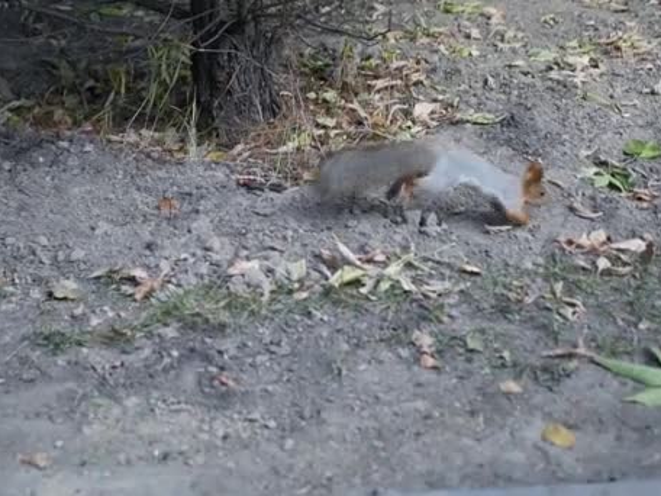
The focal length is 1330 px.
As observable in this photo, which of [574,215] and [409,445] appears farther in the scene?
[574,215]

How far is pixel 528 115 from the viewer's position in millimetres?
5166

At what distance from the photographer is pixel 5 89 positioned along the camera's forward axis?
543cm

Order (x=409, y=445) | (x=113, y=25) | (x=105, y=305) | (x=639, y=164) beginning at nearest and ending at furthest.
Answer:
(x=409, y=445) < (x=105, y=305) < (x=639, y=164) < (x=113, y=25)

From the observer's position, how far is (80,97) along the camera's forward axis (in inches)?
214

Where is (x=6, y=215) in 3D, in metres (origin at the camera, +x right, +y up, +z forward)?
(-1.12, 0.11, 4.60)

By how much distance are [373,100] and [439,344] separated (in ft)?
5.81

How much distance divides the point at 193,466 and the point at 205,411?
233 mm

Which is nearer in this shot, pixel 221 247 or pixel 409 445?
pixel 409 445

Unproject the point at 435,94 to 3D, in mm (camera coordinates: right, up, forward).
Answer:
(428, 622, 5417)

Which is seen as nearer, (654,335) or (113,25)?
(654,335)

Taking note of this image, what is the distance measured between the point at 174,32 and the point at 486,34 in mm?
1558

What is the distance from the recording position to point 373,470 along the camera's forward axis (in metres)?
3.36

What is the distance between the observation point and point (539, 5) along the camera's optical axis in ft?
21.1

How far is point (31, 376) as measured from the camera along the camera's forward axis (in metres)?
3.77

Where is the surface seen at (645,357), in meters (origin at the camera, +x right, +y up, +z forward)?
(0.89, -0.31, 3.76)

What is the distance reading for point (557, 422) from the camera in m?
3.51

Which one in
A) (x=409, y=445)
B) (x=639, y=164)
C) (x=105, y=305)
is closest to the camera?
(x=409, y=445)

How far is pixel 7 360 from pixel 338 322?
0.97m

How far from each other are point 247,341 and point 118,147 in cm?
146

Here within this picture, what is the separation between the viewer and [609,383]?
3.66 m

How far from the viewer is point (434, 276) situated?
4.14m

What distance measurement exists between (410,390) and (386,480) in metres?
0.39
